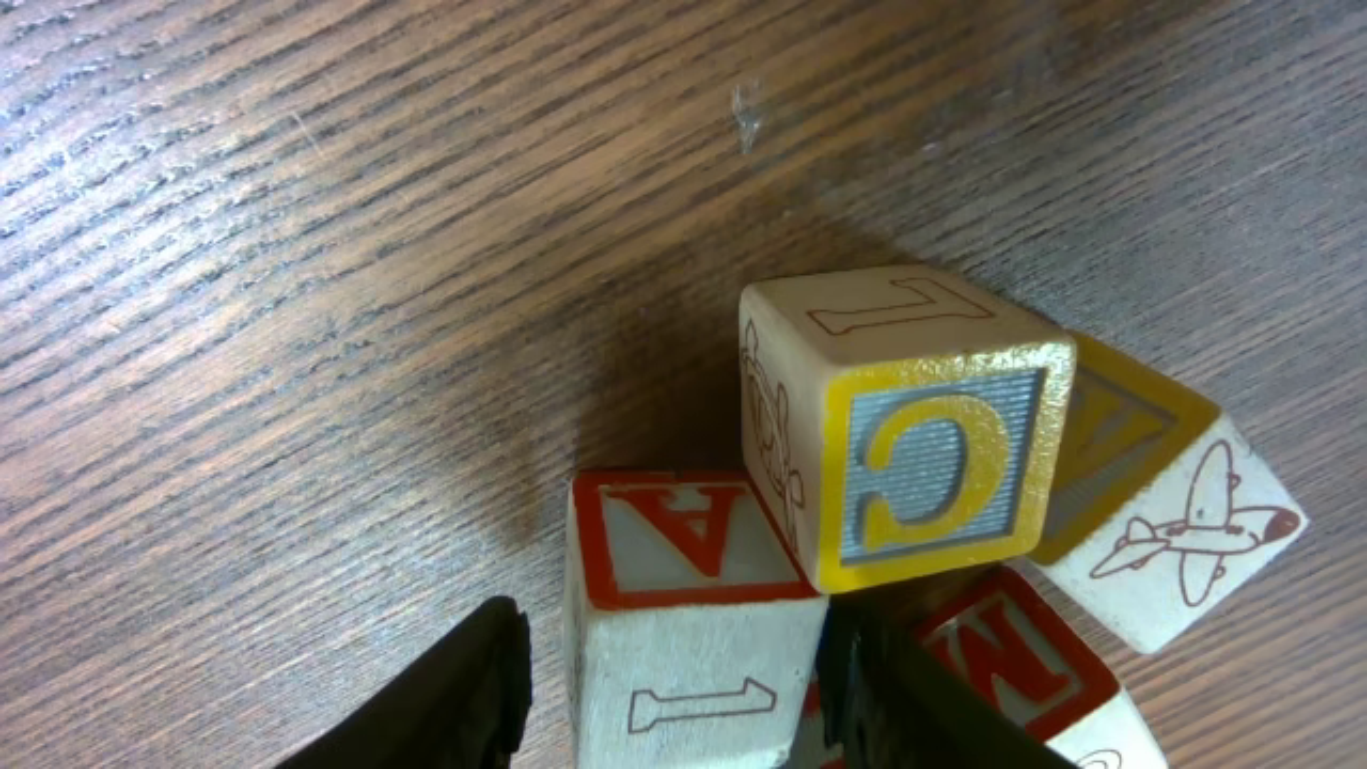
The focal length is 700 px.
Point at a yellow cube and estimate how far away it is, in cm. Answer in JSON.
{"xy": [908, 374], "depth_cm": 6.9}
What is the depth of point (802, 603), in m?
0.079
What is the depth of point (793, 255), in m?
0.094
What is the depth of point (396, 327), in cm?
8.8
